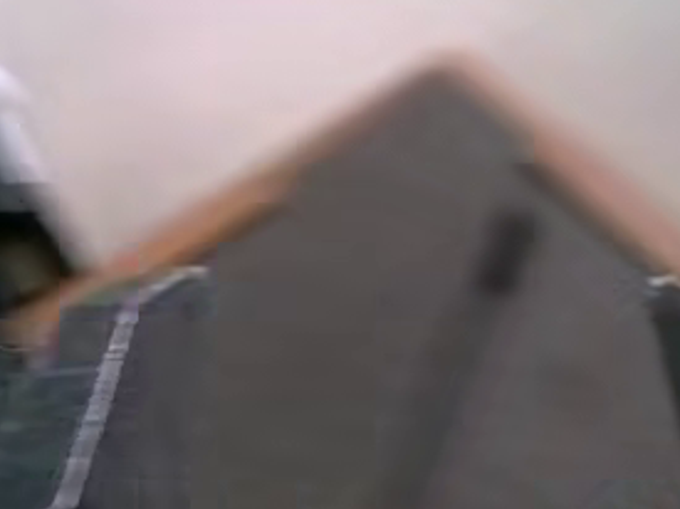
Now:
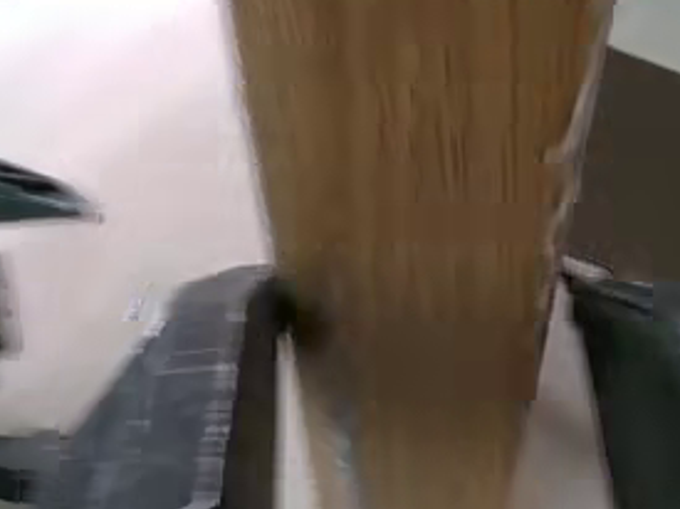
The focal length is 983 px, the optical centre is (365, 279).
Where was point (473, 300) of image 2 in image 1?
moved
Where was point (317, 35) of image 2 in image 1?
moved
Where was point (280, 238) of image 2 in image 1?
moved
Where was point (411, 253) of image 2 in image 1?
moved
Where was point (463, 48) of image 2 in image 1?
moved
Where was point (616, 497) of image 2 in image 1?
on the gripper
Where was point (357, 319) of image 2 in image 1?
moved
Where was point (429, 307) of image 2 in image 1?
moved
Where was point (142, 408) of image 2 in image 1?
on the gripper
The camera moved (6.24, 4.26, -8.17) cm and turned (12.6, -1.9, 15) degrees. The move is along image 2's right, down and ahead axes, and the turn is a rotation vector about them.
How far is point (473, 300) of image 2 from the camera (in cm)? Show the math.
In image 1: it moved, so can't triangulate
Estimated depth ≈ 9.4 cm
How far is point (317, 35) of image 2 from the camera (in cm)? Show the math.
In image 1: it moved, so can't triangulate
Estimated depth ≈ 7.5 cm
